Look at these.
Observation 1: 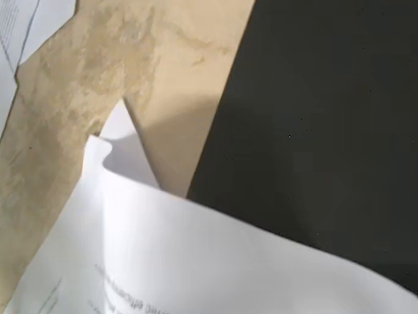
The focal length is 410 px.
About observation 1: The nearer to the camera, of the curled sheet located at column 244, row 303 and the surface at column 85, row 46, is the curled sheet located at column 244, row 303.
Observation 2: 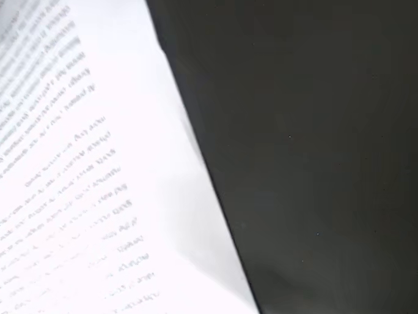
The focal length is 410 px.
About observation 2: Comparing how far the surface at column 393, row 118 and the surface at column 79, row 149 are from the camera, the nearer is the surface at column 393, row 118.
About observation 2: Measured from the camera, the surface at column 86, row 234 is 16.5 centimetres away.
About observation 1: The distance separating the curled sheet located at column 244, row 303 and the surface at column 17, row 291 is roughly 21.1 centimetres.
